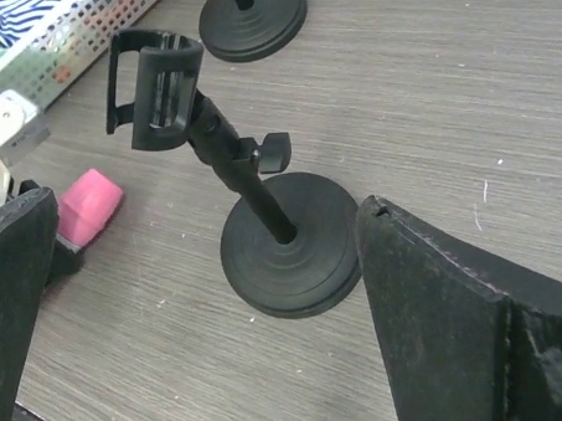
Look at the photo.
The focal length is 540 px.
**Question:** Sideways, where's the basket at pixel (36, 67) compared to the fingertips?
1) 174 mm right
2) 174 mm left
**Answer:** 2

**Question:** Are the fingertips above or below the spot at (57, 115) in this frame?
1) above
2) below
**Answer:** 2

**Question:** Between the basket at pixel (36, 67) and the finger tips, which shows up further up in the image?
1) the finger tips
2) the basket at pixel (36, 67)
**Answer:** 2

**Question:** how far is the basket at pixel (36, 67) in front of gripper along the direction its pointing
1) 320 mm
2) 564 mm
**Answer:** 1

